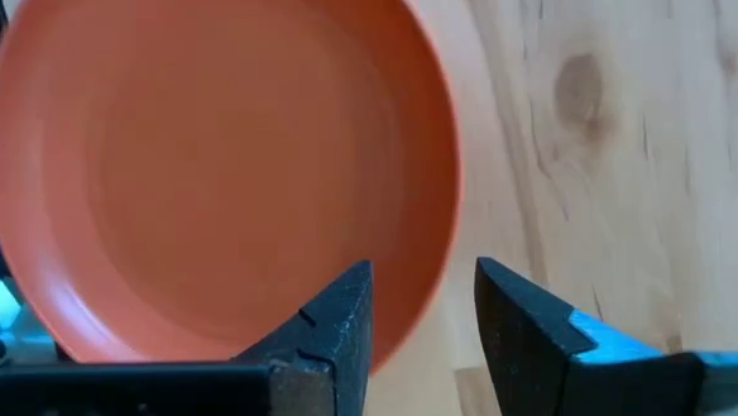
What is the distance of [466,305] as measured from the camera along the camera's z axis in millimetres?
170

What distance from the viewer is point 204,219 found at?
0.189m

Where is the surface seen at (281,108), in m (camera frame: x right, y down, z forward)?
(-0.037, -0.042, 0.175)

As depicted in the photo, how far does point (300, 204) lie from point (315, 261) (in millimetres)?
25

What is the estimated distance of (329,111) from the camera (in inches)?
6.67

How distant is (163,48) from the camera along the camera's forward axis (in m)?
0.179

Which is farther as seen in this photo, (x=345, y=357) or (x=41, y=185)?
(x=41, y=185)

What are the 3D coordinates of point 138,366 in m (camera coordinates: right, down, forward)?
(-0.020, 0.014, 0.037)

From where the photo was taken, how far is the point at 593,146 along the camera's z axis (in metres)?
0.152

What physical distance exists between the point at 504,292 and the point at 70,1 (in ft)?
0.641

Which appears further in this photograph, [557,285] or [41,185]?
[41,185]

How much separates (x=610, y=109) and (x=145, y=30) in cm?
19.2

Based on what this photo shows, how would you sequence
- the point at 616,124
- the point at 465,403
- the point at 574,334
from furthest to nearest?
1. the point at 465,403
2. the point at 616,124
3. the point at 574,334

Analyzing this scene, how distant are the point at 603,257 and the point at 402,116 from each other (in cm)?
9.6

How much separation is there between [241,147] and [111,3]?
0.077m

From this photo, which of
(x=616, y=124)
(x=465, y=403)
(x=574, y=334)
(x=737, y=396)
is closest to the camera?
(x=737, y=396)

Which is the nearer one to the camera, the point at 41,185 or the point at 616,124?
the point at 616,124

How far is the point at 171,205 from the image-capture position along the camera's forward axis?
192mm

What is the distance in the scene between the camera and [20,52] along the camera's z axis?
16.9cm

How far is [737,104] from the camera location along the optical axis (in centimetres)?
13.9

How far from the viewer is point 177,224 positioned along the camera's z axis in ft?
0.631

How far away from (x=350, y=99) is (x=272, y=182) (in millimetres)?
50

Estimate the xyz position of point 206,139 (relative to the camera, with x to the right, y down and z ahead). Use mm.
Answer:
(-72, -30, 184)
